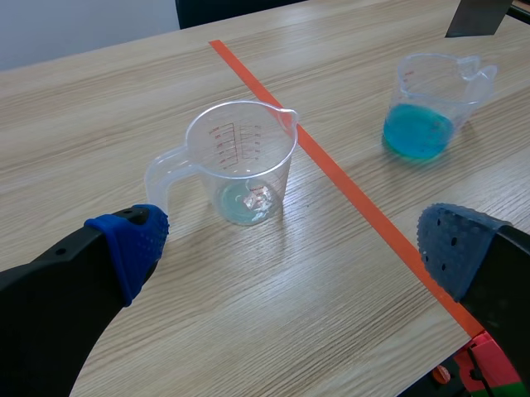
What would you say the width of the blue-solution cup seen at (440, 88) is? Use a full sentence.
The real-world width of the blue-solution cup seen at (440, 88) is close to 7.6 cm.
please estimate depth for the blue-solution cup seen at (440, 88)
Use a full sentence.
Seen from the camera, the blue-solution cup seen at (440, 88) lies at a depth of 37.0 cm.
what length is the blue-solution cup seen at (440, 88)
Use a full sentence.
Taking its longest dimension, the blue-solution cup seen at (440, 88) measures about 11.2 cm.
